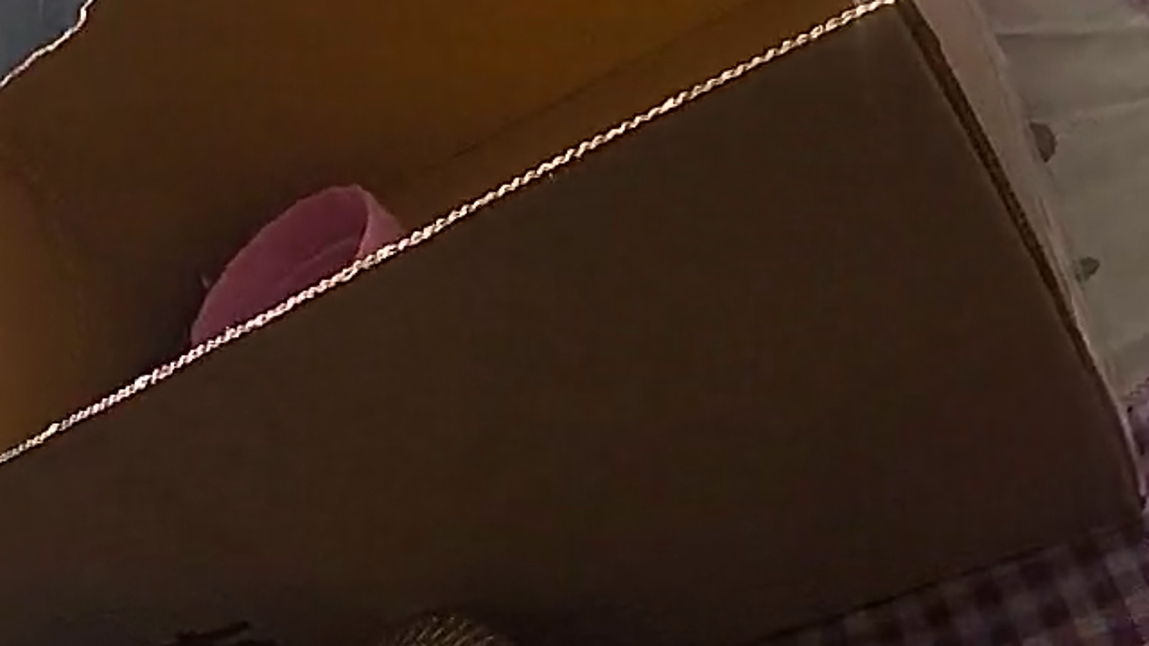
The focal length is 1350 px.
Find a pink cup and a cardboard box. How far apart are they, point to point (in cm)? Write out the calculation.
Pink cup: at (322, 234), depth ≈ 39.1 cm
Cardboard box: at (711, 347), depth ≈ 17.5 cm
Difference across the image ≈ 8.9 cm
Depth difference = 39.1 - 17.5 = 21.6 cm
Distance = √(difference across the image² + depth difference²) = √(8.9² + 21.6²) = 23.4 cm
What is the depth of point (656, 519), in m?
0.204
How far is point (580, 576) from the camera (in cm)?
21.7
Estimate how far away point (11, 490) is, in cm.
21.0
